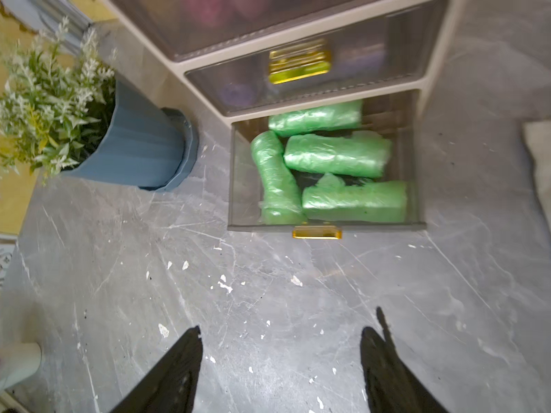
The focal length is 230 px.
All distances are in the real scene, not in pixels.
Point column 195, row 362 lies at a distance from point column 205, row 124 of about 351 millimetres.
Point column 481, row 205 lies at a distance from point column 454, row 90 of about 126 millimetres.
Point column 51, row 369 lies at a distance from point column 435, row 370 of about 570 millimetres.
From where the picture was taken, point column 195, row 362 is about 90 millimetres away.
